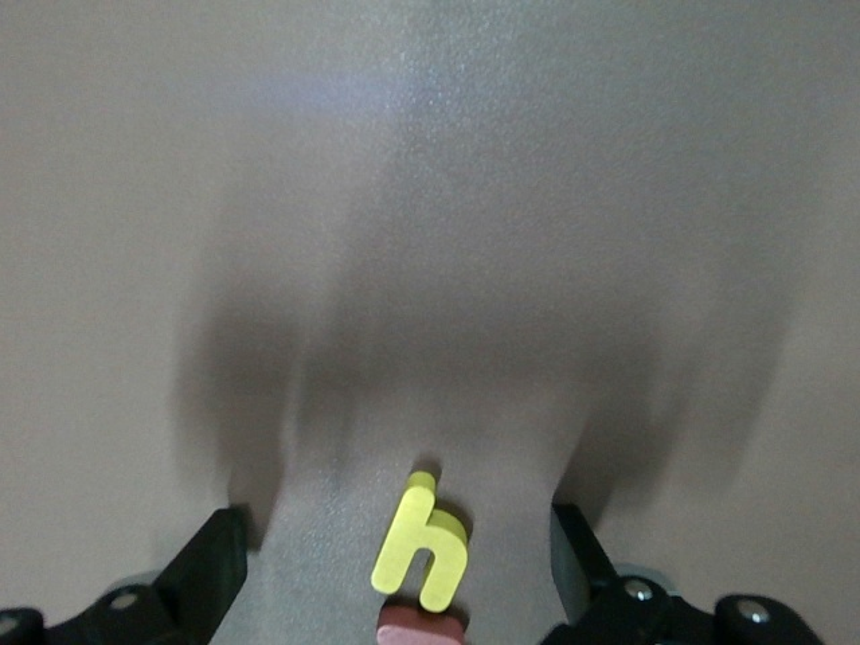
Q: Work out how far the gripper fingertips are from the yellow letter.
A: Approximately 0.027 metres
